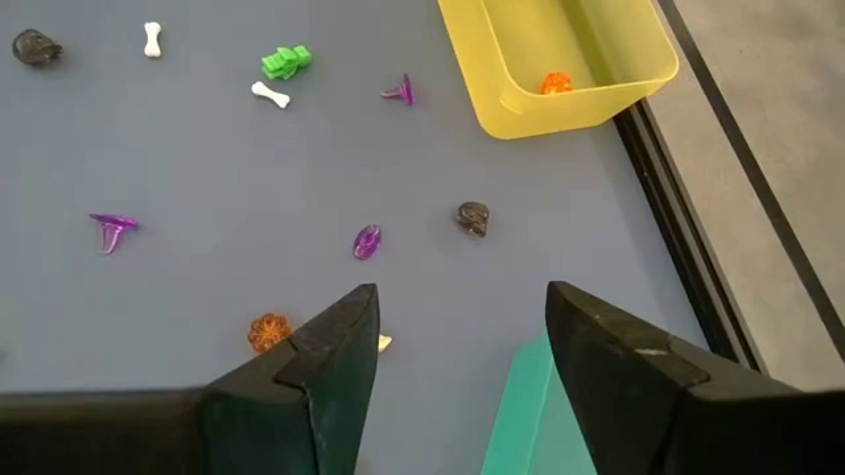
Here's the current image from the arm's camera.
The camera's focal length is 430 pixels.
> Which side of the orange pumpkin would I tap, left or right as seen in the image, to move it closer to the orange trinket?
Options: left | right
left
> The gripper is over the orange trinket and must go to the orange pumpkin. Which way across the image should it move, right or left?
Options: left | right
left
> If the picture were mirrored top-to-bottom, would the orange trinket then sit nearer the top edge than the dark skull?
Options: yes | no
no
